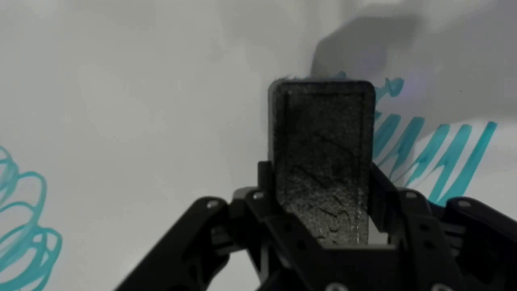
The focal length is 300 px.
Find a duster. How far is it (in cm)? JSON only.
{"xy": [323, 142], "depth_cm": 14.0}
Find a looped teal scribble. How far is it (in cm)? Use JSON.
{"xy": [28, 230], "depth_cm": 18.3}
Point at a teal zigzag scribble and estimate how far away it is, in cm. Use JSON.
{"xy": [448, 157], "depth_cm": 19.3}
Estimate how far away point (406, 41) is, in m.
0.188
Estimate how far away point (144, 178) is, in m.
0.185
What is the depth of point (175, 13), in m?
0.178
